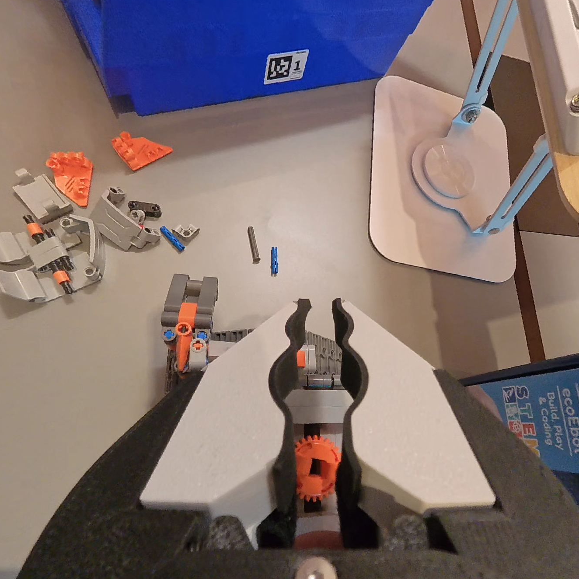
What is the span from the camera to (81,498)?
62 millimetres

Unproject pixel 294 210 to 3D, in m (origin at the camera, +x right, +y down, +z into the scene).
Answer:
(0.007, -0.069, 0.337)

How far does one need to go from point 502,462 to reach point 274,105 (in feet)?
1.248

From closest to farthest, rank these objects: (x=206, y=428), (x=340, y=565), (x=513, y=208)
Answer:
(x=340, y=565), (x=206, y=428), (x=513, y=208)

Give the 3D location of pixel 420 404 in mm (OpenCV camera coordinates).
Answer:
(31, 28, 78)

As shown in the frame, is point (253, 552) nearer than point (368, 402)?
Yes

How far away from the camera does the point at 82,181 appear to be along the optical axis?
0.303 metres

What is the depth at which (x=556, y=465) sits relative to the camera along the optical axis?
0.613 ft

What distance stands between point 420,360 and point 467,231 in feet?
1.045

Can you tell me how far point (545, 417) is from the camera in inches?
7.82

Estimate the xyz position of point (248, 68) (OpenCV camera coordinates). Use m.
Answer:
(-0.031, -0.183, 0.334)

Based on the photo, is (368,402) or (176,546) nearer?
(176,546)

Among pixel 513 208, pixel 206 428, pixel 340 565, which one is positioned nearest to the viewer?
pixel 340 565

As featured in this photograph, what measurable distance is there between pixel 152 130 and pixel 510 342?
387mm

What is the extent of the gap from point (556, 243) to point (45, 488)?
0.524 metres

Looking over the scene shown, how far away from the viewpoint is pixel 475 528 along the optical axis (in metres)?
0.052

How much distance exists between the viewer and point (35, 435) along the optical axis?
0.775 feet

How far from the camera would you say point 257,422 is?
7.6cm

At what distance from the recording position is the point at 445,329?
1.054 ft

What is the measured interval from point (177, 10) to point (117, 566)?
0.309 metres

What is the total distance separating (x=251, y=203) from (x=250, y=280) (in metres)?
0.073

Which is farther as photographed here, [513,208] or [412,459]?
[513,208]

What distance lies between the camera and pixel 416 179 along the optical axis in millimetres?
368
